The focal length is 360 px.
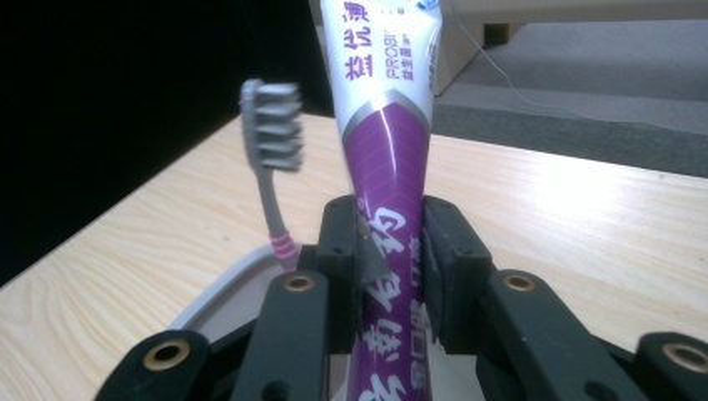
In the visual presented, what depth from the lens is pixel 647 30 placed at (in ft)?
5.429

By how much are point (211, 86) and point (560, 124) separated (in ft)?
3.891

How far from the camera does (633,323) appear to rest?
20.6 cm

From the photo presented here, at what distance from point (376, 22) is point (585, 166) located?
0.281m

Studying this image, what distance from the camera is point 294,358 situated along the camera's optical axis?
0.169ft

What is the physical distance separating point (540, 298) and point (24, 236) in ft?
2.760

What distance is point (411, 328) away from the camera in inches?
3.19

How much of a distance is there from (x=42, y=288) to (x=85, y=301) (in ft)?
0.224

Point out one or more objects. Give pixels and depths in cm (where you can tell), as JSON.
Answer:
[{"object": "holder", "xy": [221, 293], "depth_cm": 14.6}, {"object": "toothbrush", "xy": [273, 142]}, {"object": "tube", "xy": [384, 142], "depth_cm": 9.1}]

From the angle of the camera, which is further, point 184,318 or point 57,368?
point 57,368

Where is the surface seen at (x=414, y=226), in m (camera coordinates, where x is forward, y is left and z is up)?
(0.088, -0.015, -0.006)

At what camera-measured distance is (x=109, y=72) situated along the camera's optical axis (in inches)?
27.06

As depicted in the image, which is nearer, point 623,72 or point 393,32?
point 393,32

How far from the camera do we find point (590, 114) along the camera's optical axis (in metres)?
1.318

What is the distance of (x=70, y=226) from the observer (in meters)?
0.684

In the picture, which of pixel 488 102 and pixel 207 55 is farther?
pixel 488 102

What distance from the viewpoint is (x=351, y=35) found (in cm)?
9.5

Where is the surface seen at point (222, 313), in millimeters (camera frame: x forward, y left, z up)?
(146, 53, -46)
